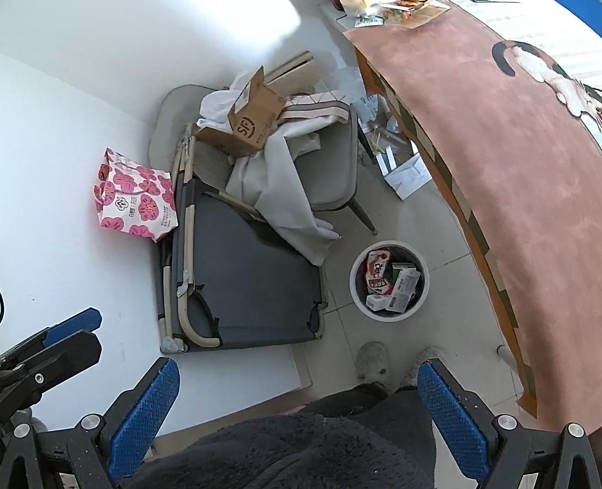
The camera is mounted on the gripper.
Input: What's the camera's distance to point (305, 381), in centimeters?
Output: 111.1 centimeters
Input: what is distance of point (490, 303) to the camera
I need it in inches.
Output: 36.8 inches
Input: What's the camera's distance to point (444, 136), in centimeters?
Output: 42.7 centimeters
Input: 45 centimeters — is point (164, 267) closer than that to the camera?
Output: no
